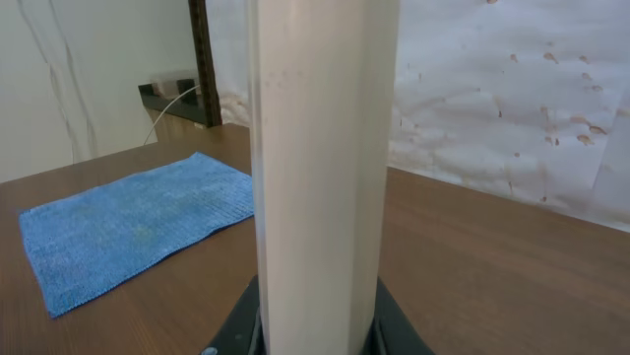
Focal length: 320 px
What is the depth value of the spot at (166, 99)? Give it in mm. Close to 1262 millimeters.
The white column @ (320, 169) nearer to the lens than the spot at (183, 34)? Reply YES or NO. YES
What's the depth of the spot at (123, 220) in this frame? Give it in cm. It's 45.2 centimeters away.
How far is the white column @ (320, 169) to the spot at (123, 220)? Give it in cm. It comes to 48.6 centimeters.
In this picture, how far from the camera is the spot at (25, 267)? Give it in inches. The spot at (25, 267) sits about 14.7 inches away.
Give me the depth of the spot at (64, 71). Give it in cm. About 124.7 centimeters from the camera.
